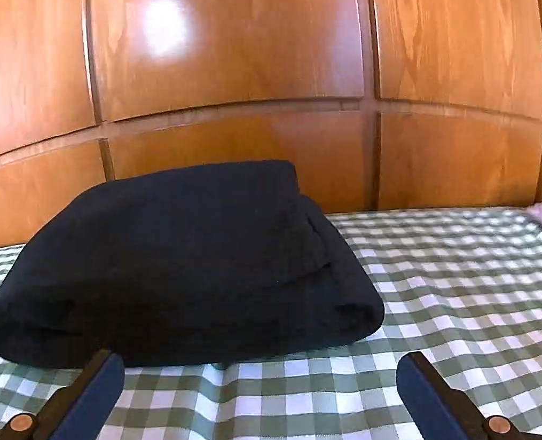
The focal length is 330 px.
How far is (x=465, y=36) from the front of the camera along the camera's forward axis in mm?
379

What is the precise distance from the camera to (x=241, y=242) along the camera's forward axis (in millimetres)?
223

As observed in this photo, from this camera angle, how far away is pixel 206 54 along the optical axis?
383mm

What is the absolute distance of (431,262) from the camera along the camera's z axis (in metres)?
0.286

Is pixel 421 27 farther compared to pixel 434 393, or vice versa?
pixel 421 27

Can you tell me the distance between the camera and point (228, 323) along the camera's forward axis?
7.24 inches

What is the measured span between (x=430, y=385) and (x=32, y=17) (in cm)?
59.1

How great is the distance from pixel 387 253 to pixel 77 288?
26.6cm

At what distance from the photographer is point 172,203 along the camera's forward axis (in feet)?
0.934

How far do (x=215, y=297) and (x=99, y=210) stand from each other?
0.583 feet

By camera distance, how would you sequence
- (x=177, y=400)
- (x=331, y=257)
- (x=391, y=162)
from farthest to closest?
(x=391, y=162)
(x=331, y=257)
(x=177, y=400)

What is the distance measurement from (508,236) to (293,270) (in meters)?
0.319

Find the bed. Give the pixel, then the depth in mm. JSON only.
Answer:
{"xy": [449, 311], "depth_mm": 217}

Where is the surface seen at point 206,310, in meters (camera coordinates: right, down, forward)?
(-0.037, 0.052, 0.183)

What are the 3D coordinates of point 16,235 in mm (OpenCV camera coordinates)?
(-438, 16, 446)

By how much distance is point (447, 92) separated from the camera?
41.0cm

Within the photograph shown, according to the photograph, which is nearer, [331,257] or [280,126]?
[331,257]

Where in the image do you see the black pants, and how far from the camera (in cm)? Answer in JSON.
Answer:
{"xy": [182, 262], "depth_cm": 20.4}

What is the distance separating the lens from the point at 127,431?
13.5 centimetres
